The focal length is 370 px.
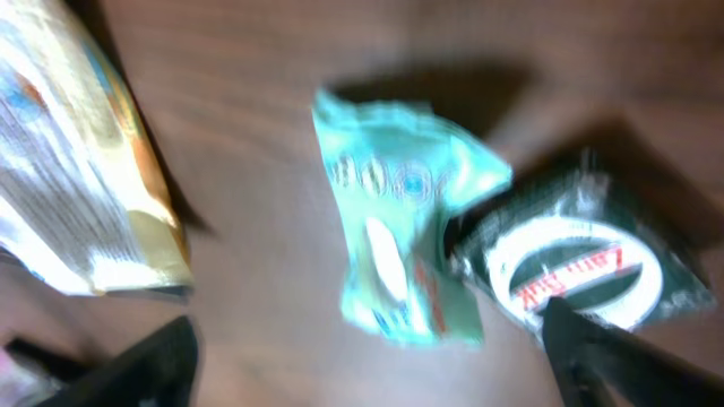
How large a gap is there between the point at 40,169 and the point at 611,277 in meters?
0.254

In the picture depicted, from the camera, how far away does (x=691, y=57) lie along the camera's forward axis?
0.107 meters

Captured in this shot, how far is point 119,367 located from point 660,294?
0.163 meters

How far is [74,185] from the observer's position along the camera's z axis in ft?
0.633

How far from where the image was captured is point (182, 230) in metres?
0.231

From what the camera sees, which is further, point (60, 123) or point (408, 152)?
point (60, 123)

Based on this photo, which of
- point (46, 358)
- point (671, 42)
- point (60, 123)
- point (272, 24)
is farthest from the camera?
point (46, 358)

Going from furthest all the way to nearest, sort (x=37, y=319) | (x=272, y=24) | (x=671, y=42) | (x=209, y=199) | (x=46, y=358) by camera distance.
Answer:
(x=46, y=358), (x=37, y=319), (x=209, y=199), (x=272, y=24), (x=671, y=42)

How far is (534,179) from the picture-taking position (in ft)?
0.469

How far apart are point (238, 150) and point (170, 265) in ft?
0.287

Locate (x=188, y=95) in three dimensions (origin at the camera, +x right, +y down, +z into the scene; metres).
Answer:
(-0.084, -0.053, 0.181)

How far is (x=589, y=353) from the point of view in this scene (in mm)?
71

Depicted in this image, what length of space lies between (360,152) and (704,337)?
6.53 inches

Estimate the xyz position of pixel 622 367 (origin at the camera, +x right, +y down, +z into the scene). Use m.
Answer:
(0.046, 0.029, 0.063)

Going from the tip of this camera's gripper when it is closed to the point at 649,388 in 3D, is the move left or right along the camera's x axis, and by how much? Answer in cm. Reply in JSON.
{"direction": "right", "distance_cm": 4.6}

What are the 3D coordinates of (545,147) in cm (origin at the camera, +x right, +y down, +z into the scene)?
(6.9, -2.0, 13.5)

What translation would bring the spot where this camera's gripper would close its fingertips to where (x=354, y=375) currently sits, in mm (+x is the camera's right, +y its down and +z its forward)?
(-3, 93, 175)

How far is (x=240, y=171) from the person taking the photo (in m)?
0.196

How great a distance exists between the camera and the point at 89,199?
0.661 feet

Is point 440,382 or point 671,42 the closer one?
point 671,42

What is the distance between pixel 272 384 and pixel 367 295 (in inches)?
9.02

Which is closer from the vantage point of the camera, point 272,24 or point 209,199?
point 272,24

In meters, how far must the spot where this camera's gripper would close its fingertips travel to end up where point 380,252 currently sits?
0.050

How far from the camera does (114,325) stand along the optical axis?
38.1 centimetres

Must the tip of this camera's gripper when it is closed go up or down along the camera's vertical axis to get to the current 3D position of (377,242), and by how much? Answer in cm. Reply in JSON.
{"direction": "up", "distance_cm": 1.9}

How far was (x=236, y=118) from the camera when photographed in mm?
178
